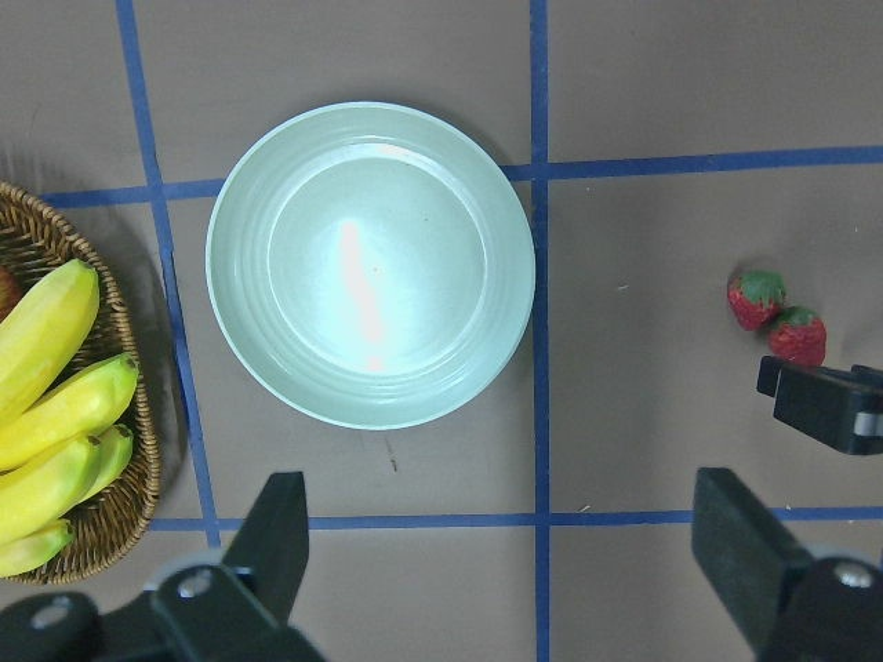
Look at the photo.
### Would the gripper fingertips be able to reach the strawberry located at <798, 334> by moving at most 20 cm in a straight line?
No

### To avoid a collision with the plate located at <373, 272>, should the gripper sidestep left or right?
Right

